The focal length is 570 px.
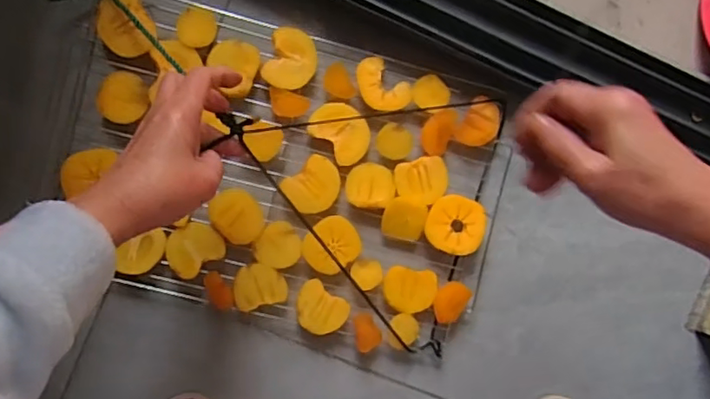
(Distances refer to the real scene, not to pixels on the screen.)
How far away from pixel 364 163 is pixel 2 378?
14.37 inches

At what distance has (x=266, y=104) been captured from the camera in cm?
57.1

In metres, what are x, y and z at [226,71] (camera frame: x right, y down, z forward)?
(-0.097, -0.096, 0.424)

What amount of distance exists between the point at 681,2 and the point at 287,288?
0.541 meters

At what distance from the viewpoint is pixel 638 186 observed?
1.051 ft

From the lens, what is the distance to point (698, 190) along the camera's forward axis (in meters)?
0.314

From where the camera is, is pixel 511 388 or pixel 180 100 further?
pixel 511 388

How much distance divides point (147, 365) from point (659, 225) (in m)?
0.497

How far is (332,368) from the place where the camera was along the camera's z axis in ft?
1.958

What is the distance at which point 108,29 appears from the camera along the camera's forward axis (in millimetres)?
544

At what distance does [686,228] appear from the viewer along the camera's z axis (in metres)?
0.313

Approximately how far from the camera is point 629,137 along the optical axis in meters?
0.321

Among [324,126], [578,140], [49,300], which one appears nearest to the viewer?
[49,300]

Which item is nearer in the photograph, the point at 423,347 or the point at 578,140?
the point at 578,140

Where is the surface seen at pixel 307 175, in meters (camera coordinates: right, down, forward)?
(-0.047, -0.024, 0.566)

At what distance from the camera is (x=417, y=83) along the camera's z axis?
0.573 meters

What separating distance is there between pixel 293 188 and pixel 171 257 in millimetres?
139

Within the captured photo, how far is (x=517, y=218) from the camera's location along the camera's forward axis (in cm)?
59.7

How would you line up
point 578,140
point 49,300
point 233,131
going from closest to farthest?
point 49,300 < point 578,140 < point 233,131

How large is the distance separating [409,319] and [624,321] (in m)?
0.253

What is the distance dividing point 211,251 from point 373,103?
0.219 metres

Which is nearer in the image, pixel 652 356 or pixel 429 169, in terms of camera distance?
pixel 429 169

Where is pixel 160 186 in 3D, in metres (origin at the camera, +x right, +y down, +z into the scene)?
(-0.125, -0.008, 0.363)
